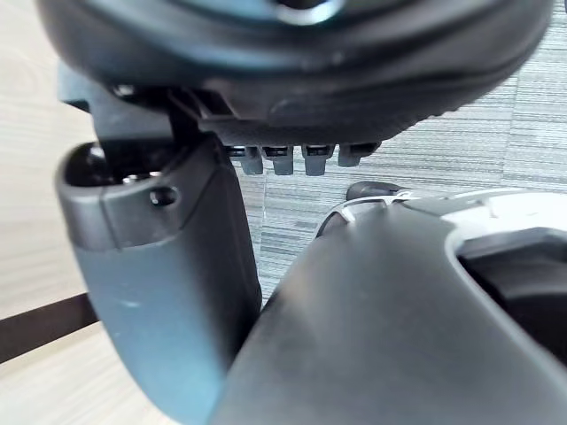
Measured from the camera, the farther of the point at [74, 142] and the point at [39, 42] is the point at [74, 142].
Measured from the camera, the farther of the point at [481, 81] and the point at [484, 250] is the point at [484, 250].
Measured from the camera, the farther of the point at [34, 114] and the point at [438, 220] is the point at [34, 114].
The 3D distance between the point at [484, 250] and the point at [438, 220] comes to 2 cm.
